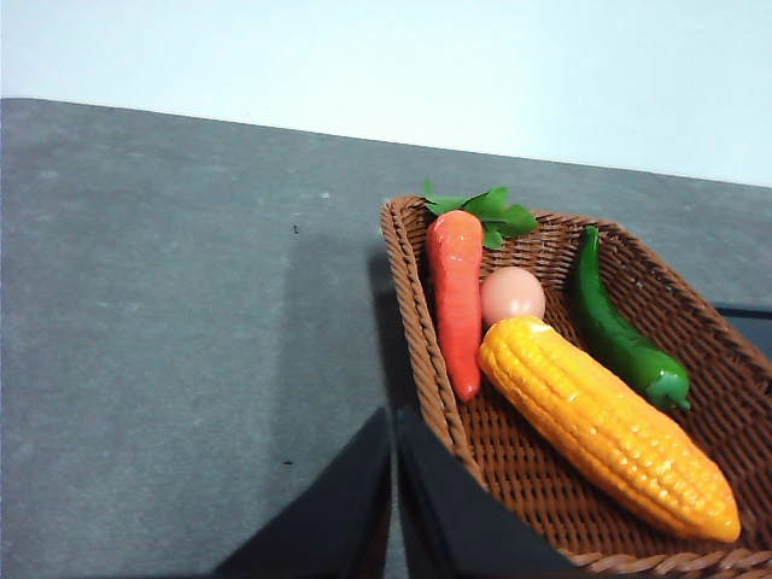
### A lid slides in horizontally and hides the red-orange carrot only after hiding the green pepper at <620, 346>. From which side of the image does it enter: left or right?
Right

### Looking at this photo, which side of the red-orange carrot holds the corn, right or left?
Right

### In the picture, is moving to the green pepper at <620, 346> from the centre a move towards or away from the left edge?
Away from

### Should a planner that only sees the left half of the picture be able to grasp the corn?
No

